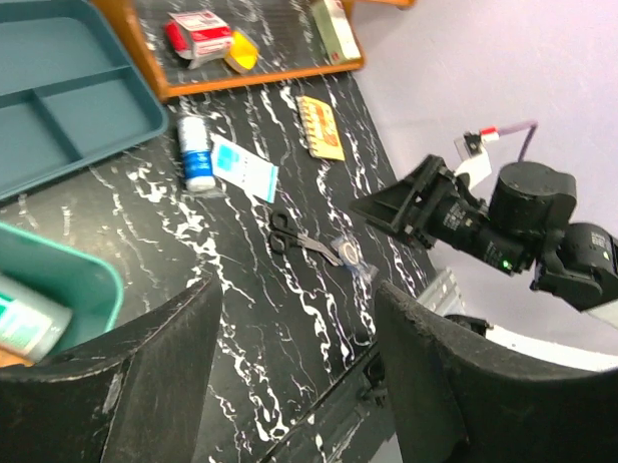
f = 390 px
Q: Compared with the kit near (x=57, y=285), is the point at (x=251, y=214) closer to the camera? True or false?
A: false
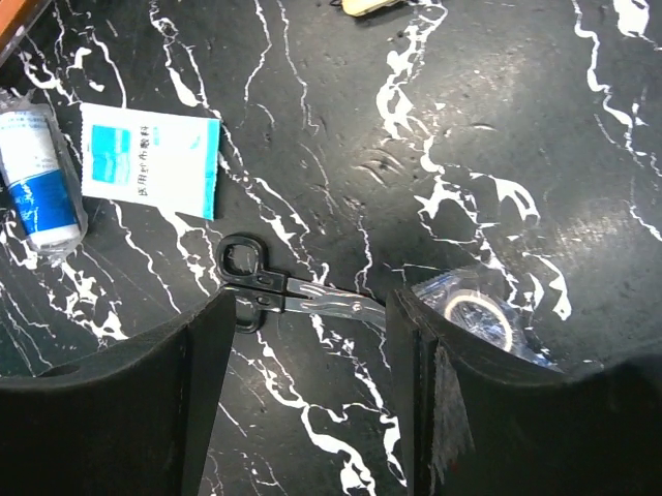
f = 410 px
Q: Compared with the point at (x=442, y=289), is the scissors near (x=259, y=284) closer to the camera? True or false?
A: false
